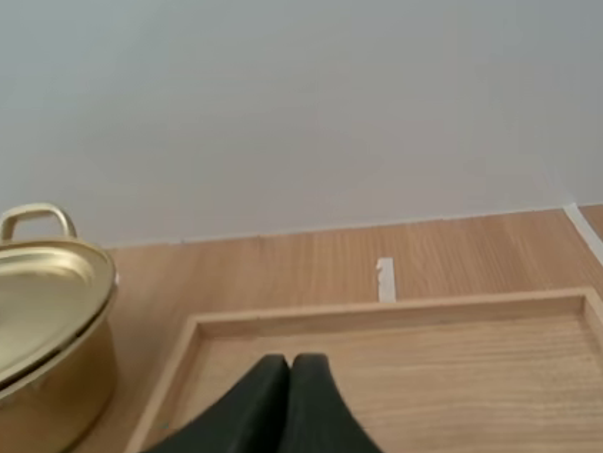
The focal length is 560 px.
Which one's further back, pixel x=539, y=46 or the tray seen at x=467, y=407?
Pixel x=539, y=46
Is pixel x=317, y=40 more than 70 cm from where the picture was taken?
No
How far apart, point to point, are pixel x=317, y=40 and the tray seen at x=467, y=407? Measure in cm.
About 28.1 cm
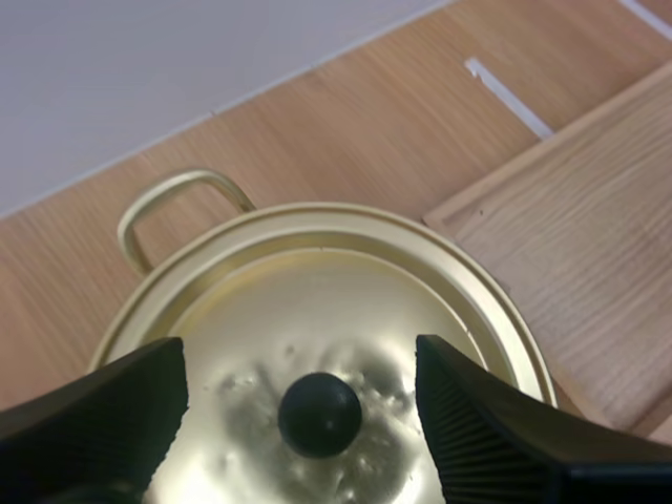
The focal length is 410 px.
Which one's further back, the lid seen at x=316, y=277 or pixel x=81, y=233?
Pixel x=81, y=233
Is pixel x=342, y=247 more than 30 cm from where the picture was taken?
No
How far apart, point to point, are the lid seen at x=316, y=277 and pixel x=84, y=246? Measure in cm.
About 16.2 cm
